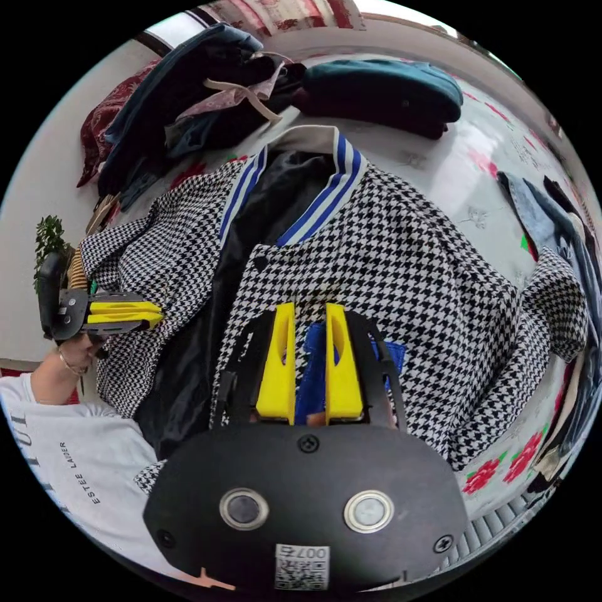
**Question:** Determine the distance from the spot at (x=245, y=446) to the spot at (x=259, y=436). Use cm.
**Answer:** 0.6

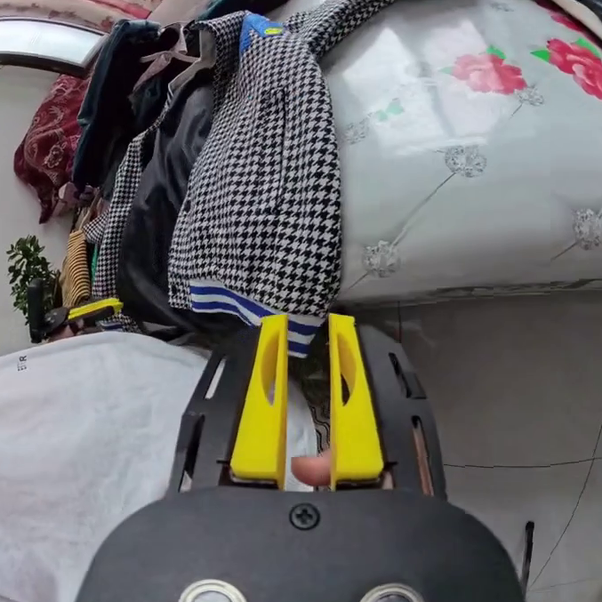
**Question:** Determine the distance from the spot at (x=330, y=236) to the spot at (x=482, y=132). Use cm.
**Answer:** 13.5

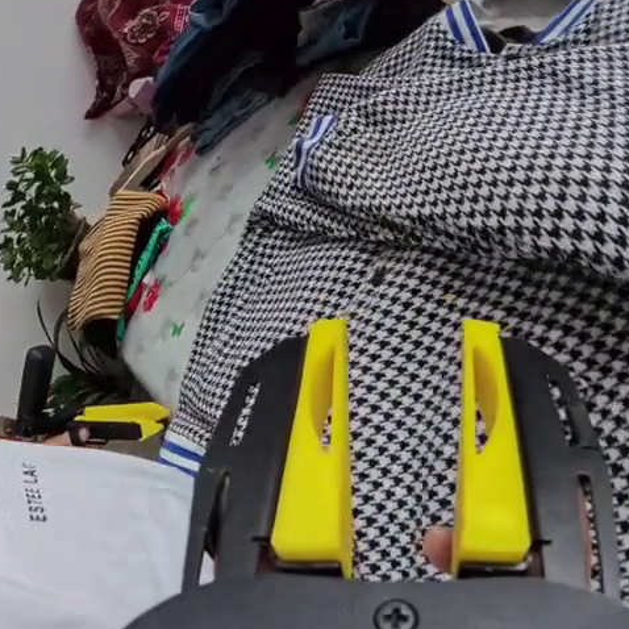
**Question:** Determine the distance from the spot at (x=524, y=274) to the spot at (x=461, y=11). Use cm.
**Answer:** 31.5

